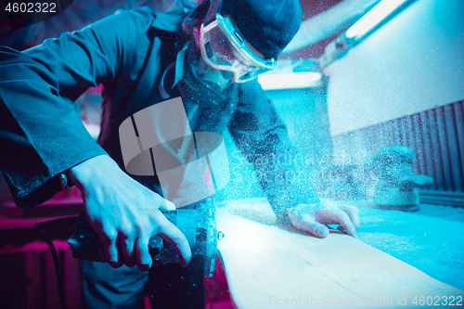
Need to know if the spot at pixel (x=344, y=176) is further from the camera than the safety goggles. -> Yes
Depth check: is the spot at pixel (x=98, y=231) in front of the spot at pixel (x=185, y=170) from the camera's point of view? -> Yes
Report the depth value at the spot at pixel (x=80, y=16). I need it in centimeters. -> 52
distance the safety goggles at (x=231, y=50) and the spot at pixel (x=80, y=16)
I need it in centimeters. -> 37
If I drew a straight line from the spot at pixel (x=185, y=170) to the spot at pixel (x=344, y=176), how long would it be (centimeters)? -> 37
